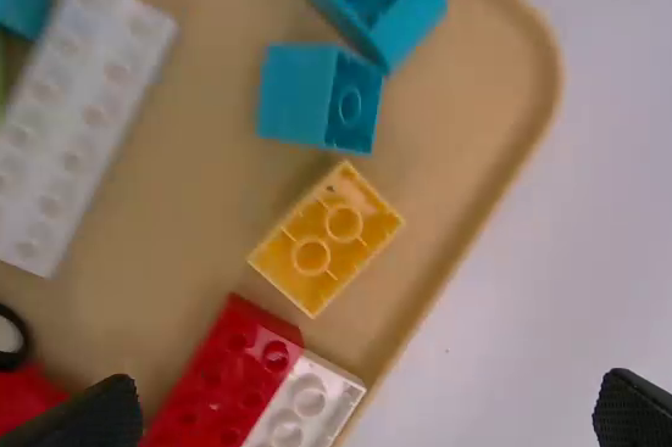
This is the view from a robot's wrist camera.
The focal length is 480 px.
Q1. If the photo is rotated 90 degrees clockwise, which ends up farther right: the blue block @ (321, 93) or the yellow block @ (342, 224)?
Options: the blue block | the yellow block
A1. the blue block

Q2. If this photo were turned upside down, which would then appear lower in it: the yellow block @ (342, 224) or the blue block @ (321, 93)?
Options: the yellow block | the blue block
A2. the blue block

